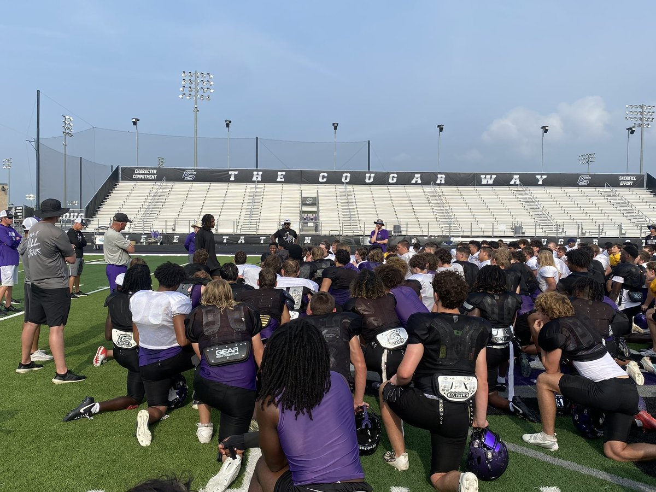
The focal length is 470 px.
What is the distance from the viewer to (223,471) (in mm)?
3342

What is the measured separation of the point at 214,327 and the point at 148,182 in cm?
3951

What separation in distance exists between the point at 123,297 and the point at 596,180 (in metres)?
44.5

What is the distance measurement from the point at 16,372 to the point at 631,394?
6665mm

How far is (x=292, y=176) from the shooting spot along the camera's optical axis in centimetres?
4091

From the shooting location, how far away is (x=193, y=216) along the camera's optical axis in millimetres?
34812

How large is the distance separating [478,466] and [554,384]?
108cm

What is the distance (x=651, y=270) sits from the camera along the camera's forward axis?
6945mm

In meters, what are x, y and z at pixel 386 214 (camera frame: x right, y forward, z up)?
(4.53, 36.16, 2.47)

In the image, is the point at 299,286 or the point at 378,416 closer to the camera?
the point at 378,416

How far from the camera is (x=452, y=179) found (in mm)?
40938

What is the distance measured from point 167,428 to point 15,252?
643 cm

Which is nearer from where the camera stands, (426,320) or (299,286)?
(426,320)

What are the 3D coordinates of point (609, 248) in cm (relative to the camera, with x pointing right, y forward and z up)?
(624, 1041, -5)

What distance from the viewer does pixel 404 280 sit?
18.3 ft

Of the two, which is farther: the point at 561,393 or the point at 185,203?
the point at 185,203

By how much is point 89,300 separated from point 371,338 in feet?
30.4

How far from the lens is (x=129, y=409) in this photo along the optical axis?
188 inches

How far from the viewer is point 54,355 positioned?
546 centimetres

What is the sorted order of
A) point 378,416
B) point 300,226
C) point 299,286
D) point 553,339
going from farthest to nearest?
point 300,226 → point 299,286 → point 378,416 → point 553,339

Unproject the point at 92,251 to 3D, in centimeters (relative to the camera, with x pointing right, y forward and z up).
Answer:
(-1324, 2633, -32)

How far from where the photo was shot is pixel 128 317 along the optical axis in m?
4.87

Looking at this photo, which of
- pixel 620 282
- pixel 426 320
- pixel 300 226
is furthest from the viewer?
pixel 300 226
